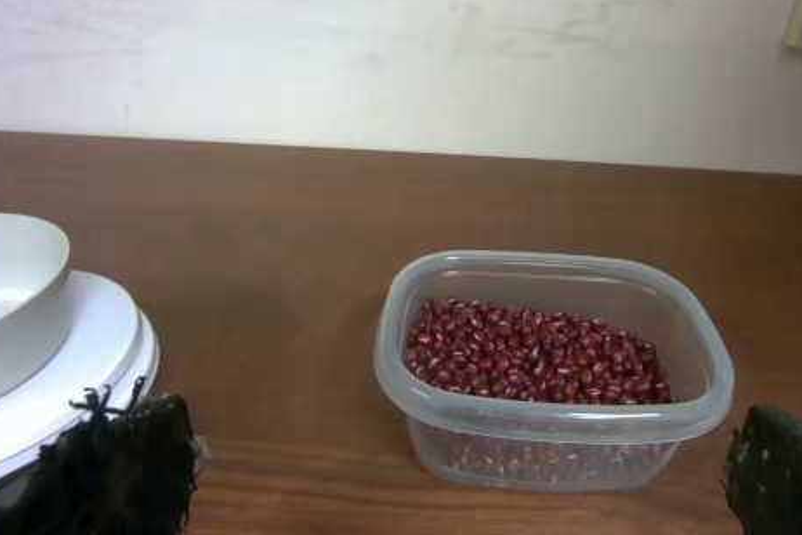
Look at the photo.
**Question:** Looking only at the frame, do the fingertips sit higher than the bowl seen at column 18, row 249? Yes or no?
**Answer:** No.

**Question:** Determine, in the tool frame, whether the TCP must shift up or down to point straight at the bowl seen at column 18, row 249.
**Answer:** Down.

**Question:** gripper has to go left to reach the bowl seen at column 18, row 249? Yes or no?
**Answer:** Yes.

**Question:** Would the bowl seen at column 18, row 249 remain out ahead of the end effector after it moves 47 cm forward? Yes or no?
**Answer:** No.

